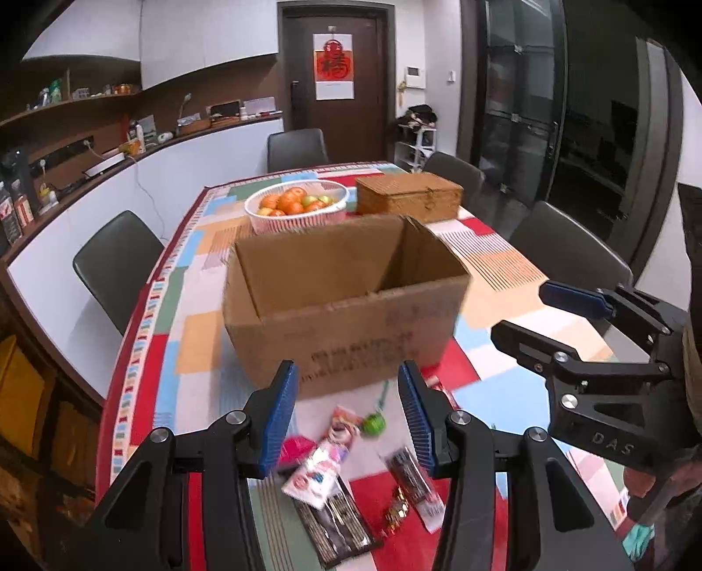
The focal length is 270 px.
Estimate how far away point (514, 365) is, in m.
0.33
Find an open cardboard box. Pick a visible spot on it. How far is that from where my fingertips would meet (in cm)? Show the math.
Where the fingertips would meet: pixel (347, 369), depth ~ 13.1 cm
Open cardboard box: pixel (347, 308), depth ~ 21.7 cm
Forward = object depth - fingertip depth = 21.7 - 13.1 = 8.6 cm
Right of the fingertips ~ -0.1 cm
Down from the fingertips ~ -2.7 cm
Straight-line distance = sqrt(forward**2 + right**2 + down**2) = sqrt(8.6**2 + (-0.1)**2 + (-2.7)**2) = 9.0 cm
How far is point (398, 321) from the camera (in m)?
0.24
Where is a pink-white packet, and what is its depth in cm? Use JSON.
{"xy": [320, 470], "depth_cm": 22.1}
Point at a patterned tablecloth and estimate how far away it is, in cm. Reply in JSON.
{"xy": [518, 286], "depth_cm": 45.9}
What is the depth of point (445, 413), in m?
0.08
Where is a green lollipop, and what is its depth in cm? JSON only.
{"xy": [373, 424], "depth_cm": 26.4}
